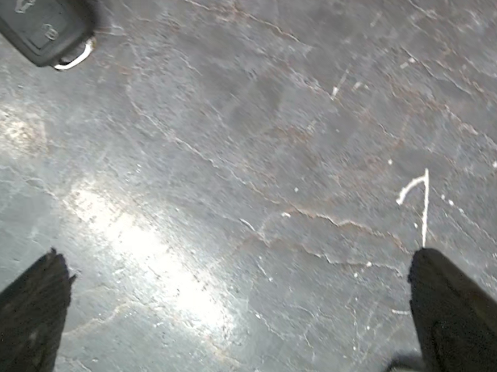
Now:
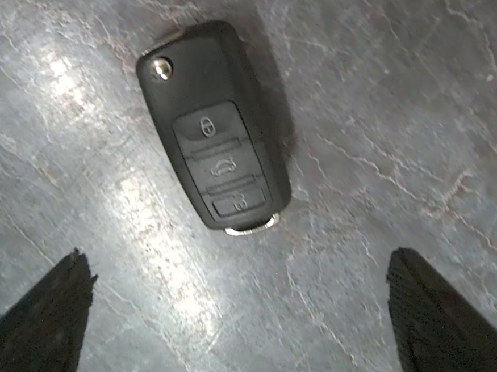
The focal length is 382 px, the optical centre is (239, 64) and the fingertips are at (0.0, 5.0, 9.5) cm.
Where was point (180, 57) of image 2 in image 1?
out of view
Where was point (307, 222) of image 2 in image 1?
[130, 53]
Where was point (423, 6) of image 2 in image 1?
out of view
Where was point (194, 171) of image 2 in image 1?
[3, 15]
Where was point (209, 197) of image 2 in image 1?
[23, 34]
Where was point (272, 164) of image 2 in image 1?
out of view
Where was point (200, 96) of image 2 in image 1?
out of view
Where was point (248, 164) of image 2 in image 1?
out of view
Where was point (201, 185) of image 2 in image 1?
[14, 26]
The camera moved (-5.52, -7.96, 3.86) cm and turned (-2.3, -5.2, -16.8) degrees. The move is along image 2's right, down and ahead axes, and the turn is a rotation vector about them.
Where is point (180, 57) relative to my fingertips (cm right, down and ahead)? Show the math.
Match in image 1: out of view, so can't triangulate
Estimated depth ~ 11.0 cm
Right of the camera = (x - centre x) * depth / focal length = (180 - 239) * 11.0 / 382 = -1.7 cm
Down from the camera = (y - centre y) * depth / focal length = (57 - 64) * 11.0 / 382 = -0.2 cm
From the fingertips = (right, down, depth) - fingertips = (-1.7, -0.2, 11.0) - (0.0, 5.0, 9.5) = (-1.7, -5.2, 1.5) cm
Would closing now pinch that exact spot? no
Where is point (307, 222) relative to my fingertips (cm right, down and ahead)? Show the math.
Match in image 1: (130, 53)
Lens distortion: small
Corrected for the turn = (130, 53) rotated by (2.3, 5.2, 16.8) degrees = (176, 13)
Shift in y = 13 - 222 = -209 px
Pixels from centre = 13 - 64 = -51 px
Depth = (focal length * move down - pixels from centre * move ahead) / shift = (382 * (-7.96) - (-51) * 3.86) / (-209) = (-3040.72 - (-196.86)) / (-209) = -2843.86 / (-209) = 13.6 cm
Right of the camera ~ 2.4 cm
Down from the camera ~ 5.3 cm
From the fingertips = (right, down, depth) - fingertips = (2.4, 5.3, 13.6) - (0.0, 5.0, 9.5) = (2.4, 0.3, 4.1) cm
Would closing now pinch that exact spot? no
